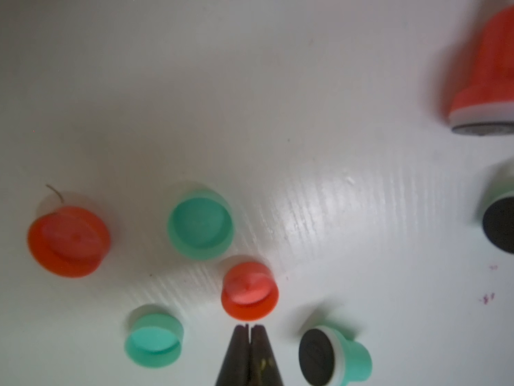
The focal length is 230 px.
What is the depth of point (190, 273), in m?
0.11
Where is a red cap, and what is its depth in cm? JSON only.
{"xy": [68, 235], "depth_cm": 9.2}
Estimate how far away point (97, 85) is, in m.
0.08
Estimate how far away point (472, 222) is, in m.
0.11
